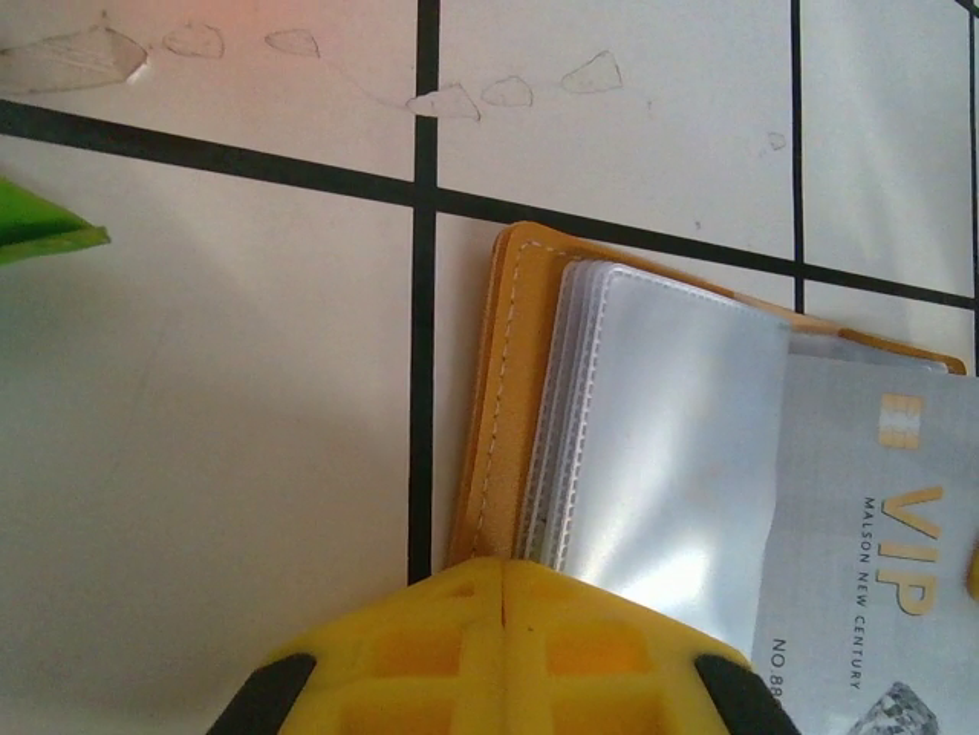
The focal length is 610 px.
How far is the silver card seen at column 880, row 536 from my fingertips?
8.3cm
